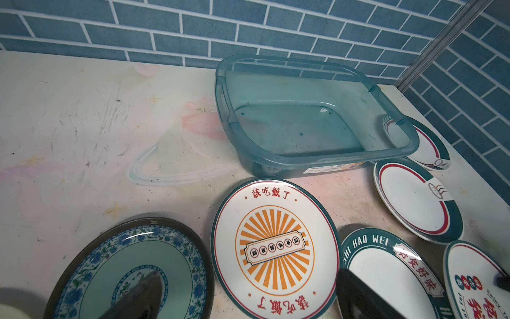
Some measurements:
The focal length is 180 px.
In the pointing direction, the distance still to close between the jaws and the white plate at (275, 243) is 12 centimeters.
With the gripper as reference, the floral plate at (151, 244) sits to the left.
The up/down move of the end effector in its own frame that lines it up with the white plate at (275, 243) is 11 centimeters down.
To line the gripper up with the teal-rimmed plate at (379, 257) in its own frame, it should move 20 centimeters right and 15 centimeters down.
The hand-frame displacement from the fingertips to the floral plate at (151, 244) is 12 centimeters left, 9 centimeters down and 10 centimeters forward.
